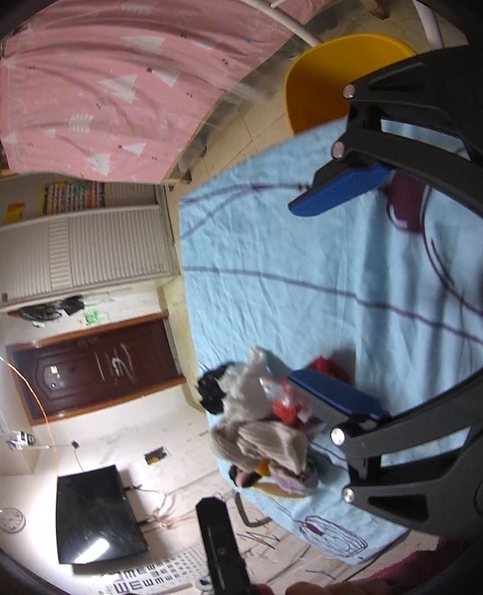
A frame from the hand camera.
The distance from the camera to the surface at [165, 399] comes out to 2.4 metres.
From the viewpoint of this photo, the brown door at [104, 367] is 2.2 metres away.
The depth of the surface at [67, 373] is 1.9 metres.
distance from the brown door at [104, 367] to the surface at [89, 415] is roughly 0.6 metres
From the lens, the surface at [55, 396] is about 1.7 metres away.
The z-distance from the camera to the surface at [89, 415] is 1.8 metres.
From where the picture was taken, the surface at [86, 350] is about 2.1 metres away.
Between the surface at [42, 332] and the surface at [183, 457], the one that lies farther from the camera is the surface at [42, 332].
